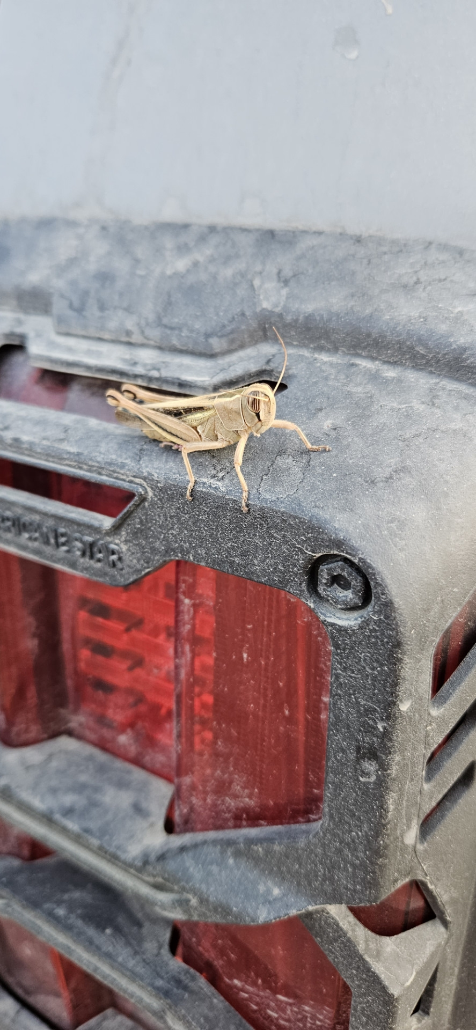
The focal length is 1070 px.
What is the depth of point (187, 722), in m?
0.265
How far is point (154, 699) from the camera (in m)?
0.280
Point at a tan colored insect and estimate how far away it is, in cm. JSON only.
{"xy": [205, 420], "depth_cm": 25.4}
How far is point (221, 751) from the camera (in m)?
0.259
